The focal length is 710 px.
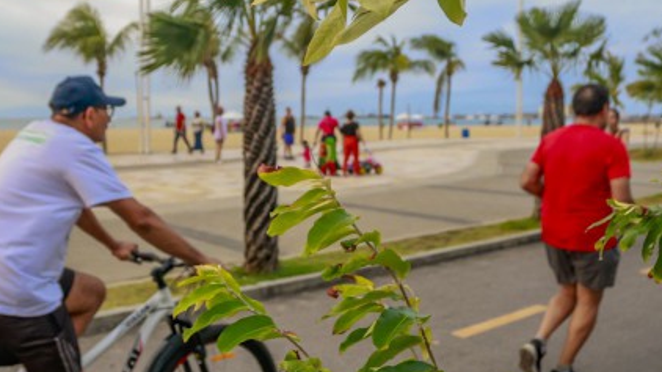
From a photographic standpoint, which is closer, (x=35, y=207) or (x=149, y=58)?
(x=35, y=207)

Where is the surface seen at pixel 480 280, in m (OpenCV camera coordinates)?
(1.83, 1.15, 8.69)

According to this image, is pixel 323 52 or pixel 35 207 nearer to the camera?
pixel 323 52

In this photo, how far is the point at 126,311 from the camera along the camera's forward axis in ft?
22.1

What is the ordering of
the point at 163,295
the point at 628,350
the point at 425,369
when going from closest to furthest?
the point at 425,369, the point at 163,295, the point at 628,350

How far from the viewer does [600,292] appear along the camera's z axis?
4.95 meters

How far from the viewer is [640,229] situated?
1.88 metres

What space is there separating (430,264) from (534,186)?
14.2 feet

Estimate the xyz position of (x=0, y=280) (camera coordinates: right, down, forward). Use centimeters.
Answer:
(-138, 39, 298)

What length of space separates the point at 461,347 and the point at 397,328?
16.4 ft

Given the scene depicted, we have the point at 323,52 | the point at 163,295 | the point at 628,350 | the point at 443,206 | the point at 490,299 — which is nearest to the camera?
the point at 323,52

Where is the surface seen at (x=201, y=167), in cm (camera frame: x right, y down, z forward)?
(-437, -63, 2411)

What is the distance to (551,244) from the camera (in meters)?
5.10

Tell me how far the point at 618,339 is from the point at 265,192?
428cm

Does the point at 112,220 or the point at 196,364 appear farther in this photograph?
the point at 112,220

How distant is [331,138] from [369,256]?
1911cm

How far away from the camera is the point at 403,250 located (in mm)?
9723

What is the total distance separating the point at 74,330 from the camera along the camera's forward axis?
336 cm

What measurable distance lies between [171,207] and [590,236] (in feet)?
36.0

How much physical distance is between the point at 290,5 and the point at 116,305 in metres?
3.95

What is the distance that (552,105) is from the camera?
1359 cm

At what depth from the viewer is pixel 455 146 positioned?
37744mm

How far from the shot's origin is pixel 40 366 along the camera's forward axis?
3.08m
